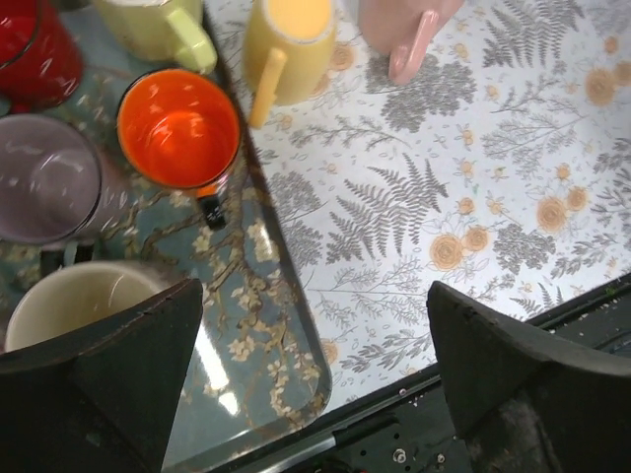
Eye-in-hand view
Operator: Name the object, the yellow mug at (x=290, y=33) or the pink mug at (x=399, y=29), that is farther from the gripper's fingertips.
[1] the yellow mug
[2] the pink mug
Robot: 2
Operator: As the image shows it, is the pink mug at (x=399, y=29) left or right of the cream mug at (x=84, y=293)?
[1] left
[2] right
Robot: 2
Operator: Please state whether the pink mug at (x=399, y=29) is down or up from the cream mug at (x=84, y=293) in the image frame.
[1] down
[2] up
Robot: 2
